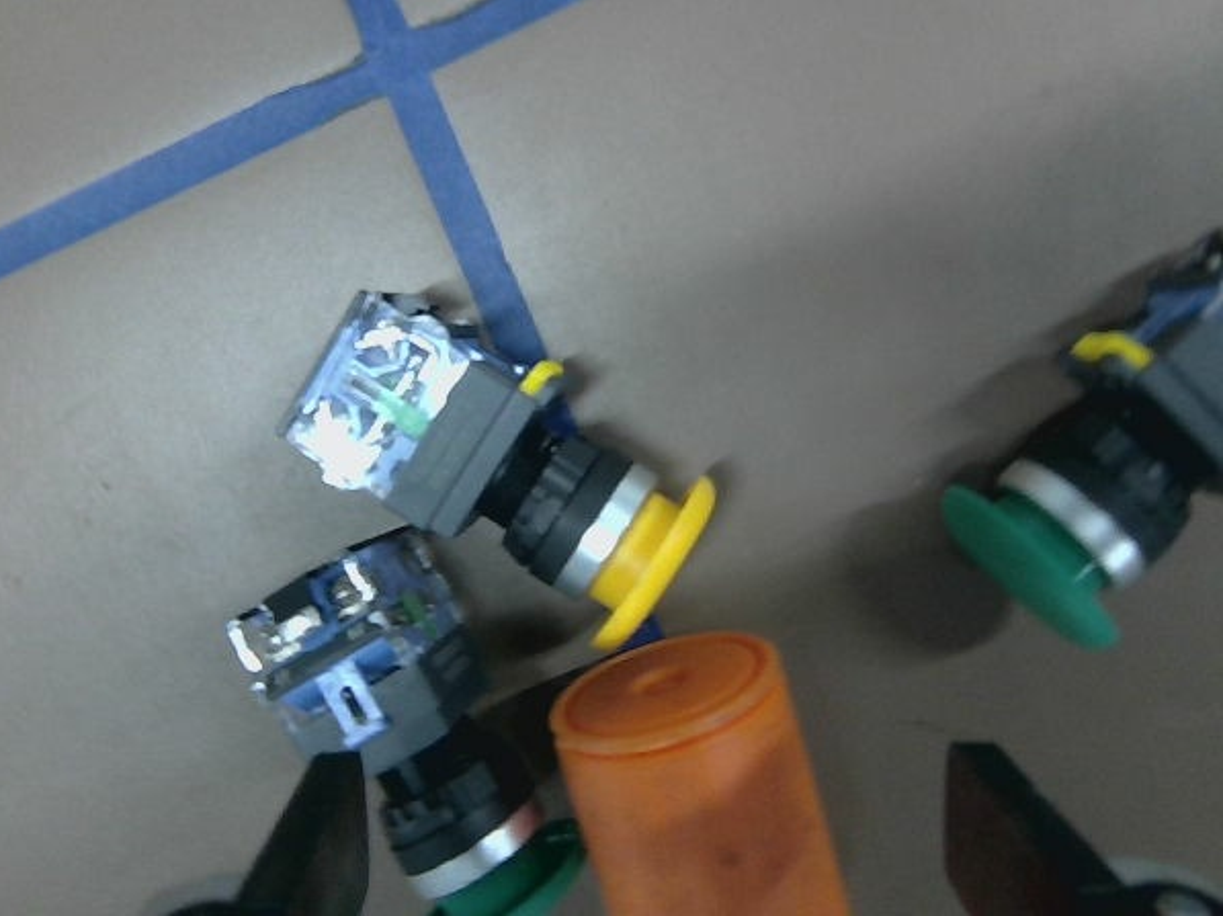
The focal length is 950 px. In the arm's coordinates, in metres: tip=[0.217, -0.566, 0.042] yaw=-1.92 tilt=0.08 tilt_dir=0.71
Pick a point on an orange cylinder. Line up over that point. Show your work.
Orange cylinder: pixel (679, 740)
Going straight down, the gripper lands at: (646, 764)
Offset right in the picture: about 0.005 m
Offset up in the picture: about 0.004 m
Picture right, in the arm's axes = (cos(yaw), sin(yaw)) = (cos(-1.92), sin(-1.92)) = (-0.342, -0.940)
Picture up, in the arm's axes = (-sin(yaw), cos(yaw)) = (0.940, -0.342)
Move = offset right * picture right + offset up * picture up = 0.005 * (-0.342, -0.940) + 0.004 * (0.940, -0.342) = (0.002, -0.006) m
Target = tip + move = (0.217, -0.566) + (0.002, -0.006) = (0.219, -0.572) m
Length of the move = sqrt(0.002^2 + (-0.006)^2) = 0.006 m
Already lined up (within 0.02 m)? 0.006 < 0.02, so yes
